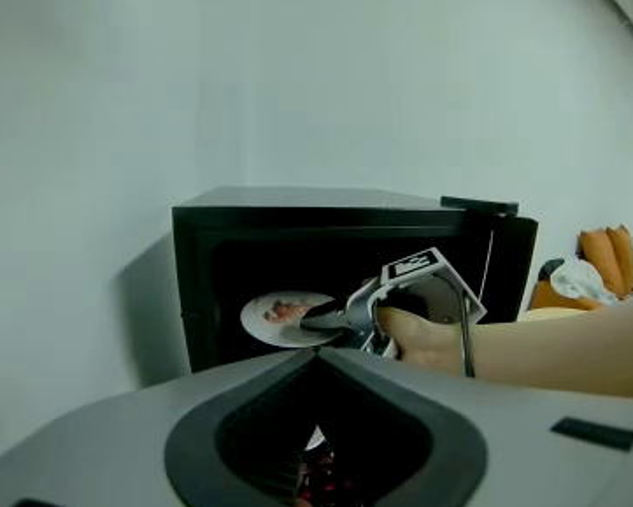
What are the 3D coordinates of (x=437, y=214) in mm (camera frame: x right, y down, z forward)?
(140, -42, 289)

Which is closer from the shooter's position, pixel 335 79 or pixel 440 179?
pixel 335 79

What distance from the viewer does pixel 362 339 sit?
0.755ft

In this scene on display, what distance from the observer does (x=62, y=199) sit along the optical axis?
0.560ft

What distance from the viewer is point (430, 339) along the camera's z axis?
0.708 feet

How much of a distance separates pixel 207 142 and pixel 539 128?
1447 millimetres

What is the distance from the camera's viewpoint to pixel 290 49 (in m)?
0.663

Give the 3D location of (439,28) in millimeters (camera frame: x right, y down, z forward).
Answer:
(470, -819, 729)

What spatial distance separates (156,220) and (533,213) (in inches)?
60.94

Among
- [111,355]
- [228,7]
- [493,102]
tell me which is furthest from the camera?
[493,102]

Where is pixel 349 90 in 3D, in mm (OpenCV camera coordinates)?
(111, -520, 747)

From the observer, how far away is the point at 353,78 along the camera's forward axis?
2.413 feet

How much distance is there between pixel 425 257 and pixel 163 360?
446 millimetres

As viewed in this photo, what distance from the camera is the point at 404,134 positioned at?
0.837m

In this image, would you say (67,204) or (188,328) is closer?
(67,204)

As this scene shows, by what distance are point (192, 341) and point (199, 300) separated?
53 millimetres

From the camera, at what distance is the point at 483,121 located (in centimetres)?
89.1

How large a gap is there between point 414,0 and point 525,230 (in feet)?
3.223

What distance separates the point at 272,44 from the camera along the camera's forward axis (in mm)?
646

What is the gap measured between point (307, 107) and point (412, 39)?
1.571 ft

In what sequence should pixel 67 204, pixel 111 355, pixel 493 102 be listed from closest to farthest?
pixel 67 204 → pixel 111 355 → pixel 493 102

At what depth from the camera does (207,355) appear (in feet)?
0.949

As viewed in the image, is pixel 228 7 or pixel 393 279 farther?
pixel 228 7
